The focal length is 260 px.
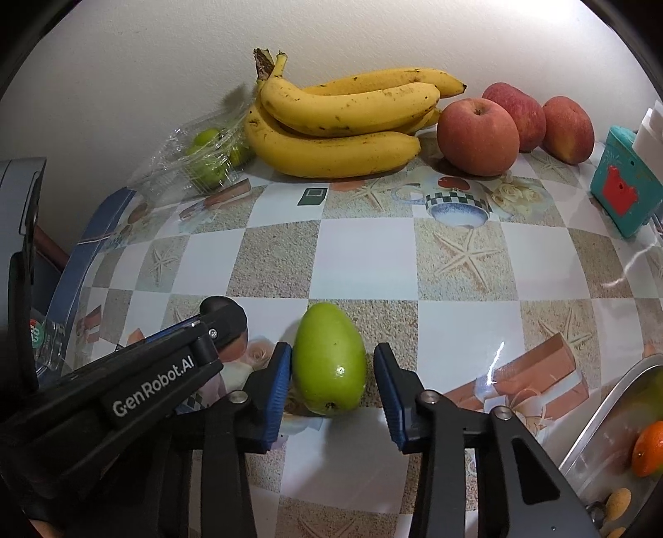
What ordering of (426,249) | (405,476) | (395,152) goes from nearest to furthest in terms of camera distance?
(405,476)
(426,249)
(395,152)

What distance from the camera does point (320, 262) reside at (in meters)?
0.169

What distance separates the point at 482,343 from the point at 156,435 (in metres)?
0.155

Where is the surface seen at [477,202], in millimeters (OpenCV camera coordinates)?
(112, -62, 162)

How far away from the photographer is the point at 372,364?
133 millimetres

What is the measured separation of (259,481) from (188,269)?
0.177 metres

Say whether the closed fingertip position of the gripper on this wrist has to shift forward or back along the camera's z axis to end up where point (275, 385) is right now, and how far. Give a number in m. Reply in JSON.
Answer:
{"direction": "back", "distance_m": 0.041}

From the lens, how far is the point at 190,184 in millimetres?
248

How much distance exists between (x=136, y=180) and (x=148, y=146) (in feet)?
0.621

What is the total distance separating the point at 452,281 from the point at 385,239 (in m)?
0.052

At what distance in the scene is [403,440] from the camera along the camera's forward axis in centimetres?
6.5

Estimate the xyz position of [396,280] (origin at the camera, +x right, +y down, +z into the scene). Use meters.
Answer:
(0.040, -0.003, 0.150)

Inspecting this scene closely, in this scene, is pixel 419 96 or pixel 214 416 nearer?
pixel 214 416

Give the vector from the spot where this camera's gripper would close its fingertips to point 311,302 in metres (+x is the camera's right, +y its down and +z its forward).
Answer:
(-0.013, -0.026, 0.028)

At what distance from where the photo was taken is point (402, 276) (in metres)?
0.151

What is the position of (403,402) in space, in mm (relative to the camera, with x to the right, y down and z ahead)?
(25, 40, 77)

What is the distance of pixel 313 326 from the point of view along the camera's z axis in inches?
4.72

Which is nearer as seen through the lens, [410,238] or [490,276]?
[490,276]

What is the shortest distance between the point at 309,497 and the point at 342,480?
0.074ft

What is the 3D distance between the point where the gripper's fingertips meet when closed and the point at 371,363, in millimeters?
22

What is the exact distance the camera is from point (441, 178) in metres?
0.184

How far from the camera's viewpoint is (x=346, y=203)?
0.189 metres

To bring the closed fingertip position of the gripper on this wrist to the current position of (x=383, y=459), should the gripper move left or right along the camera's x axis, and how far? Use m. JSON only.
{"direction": "right", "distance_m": 0.026}

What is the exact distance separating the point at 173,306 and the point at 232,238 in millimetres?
78

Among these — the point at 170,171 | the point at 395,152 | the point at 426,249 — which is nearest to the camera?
the point at 426,249

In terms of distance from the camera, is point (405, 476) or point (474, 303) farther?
point (474, 303)

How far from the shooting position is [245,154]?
0.823 feet
